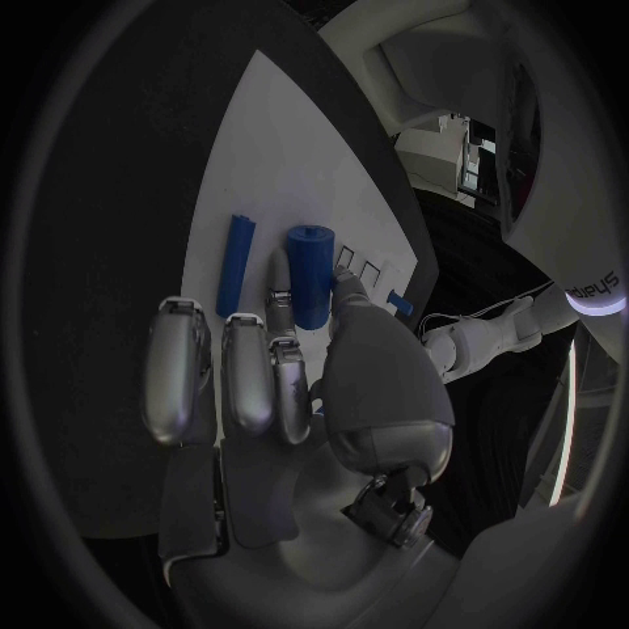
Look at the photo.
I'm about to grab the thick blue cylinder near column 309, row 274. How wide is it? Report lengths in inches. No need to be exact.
About 1 in
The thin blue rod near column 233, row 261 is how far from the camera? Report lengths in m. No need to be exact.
About 0.09 m
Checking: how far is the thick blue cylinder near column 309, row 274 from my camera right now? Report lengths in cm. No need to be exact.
About 12 cm
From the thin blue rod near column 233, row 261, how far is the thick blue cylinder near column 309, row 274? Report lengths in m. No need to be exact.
About 0.05 m
